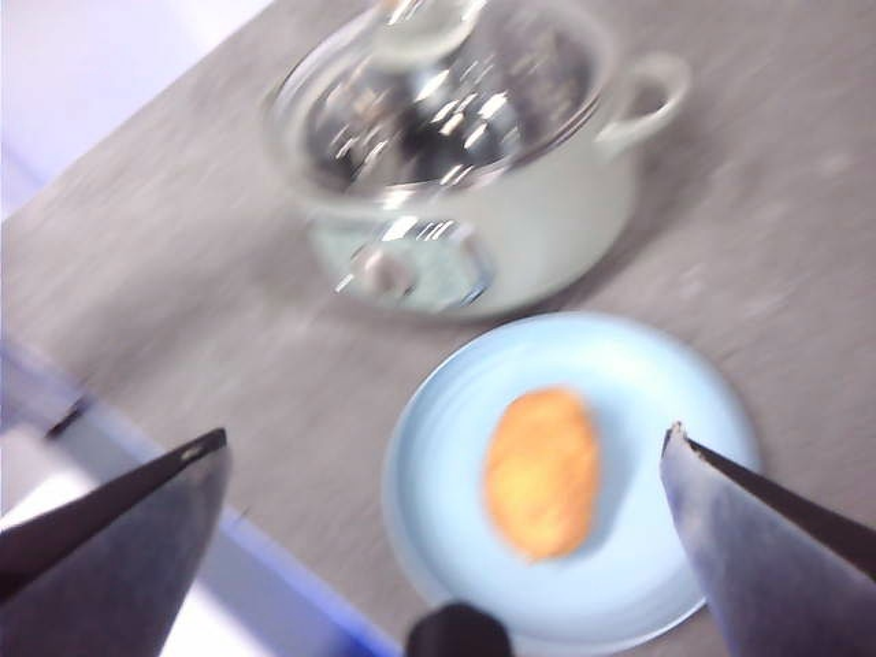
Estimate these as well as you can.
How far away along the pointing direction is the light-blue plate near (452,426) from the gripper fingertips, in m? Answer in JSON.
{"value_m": 0.233}
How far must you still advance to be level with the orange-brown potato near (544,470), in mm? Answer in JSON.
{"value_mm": 147}
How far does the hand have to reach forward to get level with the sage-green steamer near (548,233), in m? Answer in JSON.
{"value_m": 0.256}
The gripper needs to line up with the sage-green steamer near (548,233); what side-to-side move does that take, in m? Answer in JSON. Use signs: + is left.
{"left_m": -0.061}
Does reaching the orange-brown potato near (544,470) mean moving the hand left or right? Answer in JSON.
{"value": "right"}
